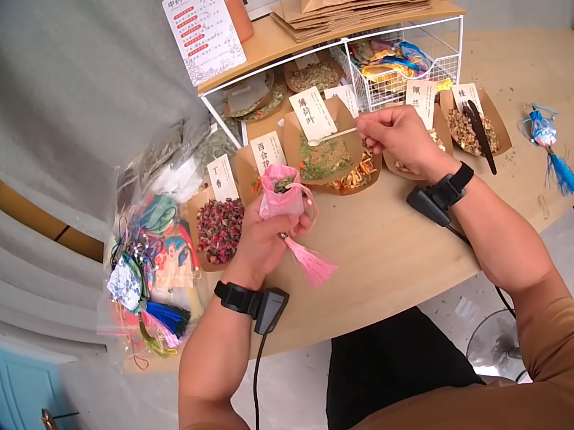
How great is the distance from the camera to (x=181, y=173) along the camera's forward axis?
0.54 metres

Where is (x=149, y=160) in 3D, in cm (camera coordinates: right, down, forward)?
(-33.0, -12.1, 54.2)

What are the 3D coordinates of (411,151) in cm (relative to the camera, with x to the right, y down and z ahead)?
(15.4, -7.9, 28.9)

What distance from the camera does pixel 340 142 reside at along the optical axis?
1.371 ft

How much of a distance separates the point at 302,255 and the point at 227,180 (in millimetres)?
200

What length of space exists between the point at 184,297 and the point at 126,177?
36.6cm

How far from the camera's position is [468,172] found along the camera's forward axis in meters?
0.26

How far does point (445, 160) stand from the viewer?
0.27m

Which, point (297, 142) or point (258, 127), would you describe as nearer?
point (297, 142)

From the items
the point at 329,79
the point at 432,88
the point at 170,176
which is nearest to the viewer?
the point at 432,88

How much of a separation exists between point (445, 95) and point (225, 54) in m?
0.41

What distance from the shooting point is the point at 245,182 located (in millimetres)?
450

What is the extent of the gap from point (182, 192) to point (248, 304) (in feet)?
1.00

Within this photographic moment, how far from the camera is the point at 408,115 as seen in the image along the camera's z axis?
11.51 inches

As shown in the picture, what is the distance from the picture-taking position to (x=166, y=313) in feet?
1.29

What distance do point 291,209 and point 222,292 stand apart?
150mm

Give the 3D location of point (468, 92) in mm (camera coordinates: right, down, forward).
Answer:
(352, -246, 377)

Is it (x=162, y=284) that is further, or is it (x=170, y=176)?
(x=170, y=176)

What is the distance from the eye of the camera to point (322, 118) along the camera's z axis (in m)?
0.44

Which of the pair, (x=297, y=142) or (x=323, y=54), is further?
(x=323, y=54)

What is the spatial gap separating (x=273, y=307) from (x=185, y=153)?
1.234ft

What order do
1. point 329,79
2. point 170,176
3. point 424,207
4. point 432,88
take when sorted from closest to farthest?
point 424,207 → point 432,88 → point 329,79 → point 170,176

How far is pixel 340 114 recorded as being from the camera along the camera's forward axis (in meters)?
0.42
